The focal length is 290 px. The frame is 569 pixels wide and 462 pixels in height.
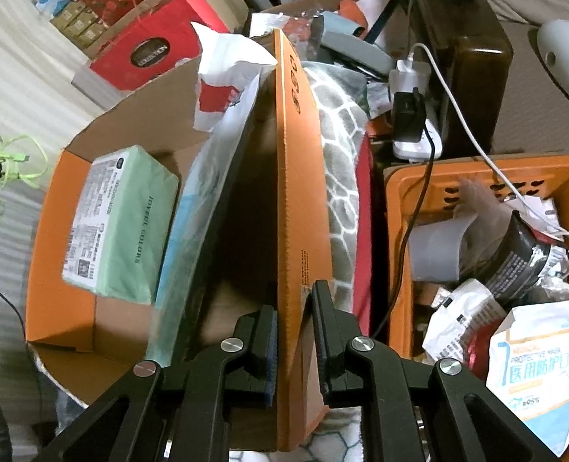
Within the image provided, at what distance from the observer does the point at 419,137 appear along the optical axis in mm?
353

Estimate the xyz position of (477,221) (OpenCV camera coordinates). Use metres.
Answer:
(0.186, -0.007, 0.232)

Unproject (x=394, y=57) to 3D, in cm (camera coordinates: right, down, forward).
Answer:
(20.6, -32.3, 43.7)

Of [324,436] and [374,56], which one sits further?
[374,56]

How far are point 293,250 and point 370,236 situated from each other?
19.7cm

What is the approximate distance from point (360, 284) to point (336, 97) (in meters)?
0.185

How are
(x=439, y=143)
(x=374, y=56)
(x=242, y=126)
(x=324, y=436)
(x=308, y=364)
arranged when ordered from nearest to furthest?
1. (x=308, y=364)
2. (x=242, y=126)
3. (x=324, y=436)
4. (x=439, y=143)
5. (x=374, y=56)

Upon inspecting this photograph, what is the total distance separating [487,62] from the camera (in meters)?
0.212

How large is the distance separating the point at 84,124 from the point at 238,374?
767mm

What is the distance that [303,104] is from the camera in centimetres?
17.0

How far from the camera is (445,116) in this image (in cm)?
31.9

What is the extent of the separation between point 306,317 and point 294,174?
6.5 cm

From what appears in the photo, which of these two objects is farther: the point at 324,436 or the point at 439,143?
the point at 439,143

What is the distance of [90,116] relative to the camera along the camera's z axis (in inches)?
23.01

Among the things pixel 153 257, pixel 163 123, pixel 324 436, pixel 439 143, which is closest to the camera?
pixel 324 436

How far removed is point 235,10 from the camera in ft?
2.067

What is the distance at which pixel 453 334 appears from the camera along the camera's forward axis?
0.672 feet

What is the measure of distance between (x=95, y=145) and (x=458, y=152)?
0.485 metres

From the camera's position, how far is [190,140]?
28.5 cm

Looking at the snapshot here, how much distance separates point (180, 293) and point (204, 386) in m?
0.058

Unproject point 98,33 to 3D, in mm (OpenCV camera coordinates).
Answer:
(-519, -528, 520)

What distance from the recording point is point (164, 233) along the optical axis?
0.242m

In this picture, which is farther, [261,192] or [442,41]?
[442,41]
